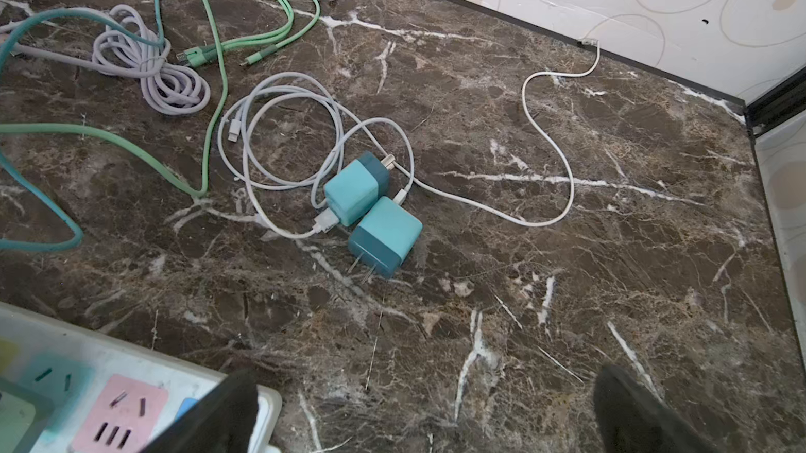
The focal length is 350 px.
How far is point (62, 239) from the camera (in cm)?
24.1
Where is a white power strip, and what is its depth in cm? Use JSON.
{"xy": [43, 352], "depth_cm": 19.0}
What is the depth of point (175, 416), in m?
0.188
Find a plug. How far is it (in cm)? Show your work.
Location: (386, 232)
Endpoints: (365, 263), (405, 210)
Apparent size = √((405 − 365)² + (263 − 210)²) = 66 px
Real size ≈ 4.8 cm
Depth = focal length × real size / apparent size = 350 × 4.8 / 66 = 25.5 cm
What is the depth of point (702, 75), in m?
0.457
